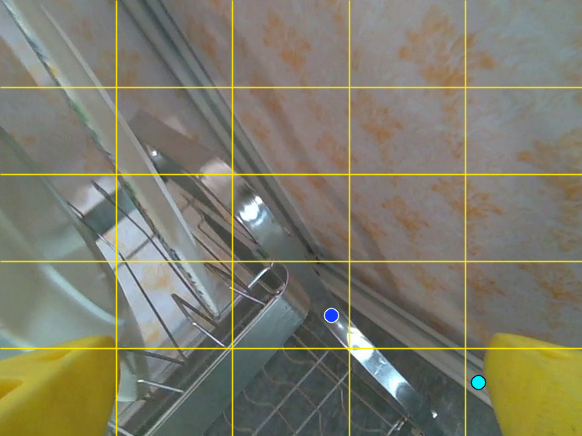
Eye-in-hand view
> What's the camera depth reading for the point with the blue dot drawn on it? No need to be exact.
317 millimeters
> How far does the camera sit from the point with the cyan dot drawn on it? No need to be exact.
471 millimeters
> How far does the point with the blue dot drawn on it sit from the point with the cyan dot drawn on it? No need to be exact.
277 millimeters
